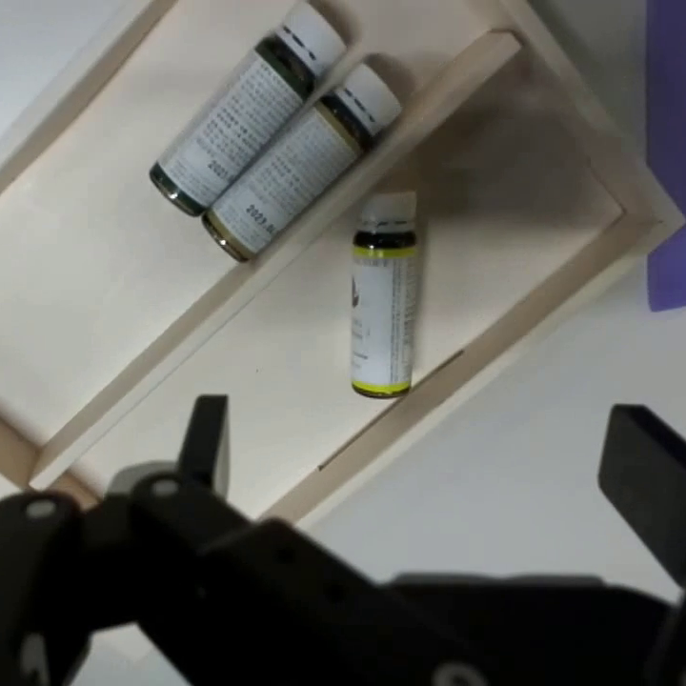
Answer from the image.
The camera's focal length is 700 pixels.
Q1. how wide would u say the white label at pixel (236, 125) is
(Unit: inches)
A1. 0.9 in

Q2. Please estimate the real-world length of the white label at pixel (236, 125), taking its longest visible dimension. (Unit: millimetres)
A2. 51 mm

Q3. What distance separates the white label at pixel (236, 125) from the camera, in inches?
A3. 9.4 in

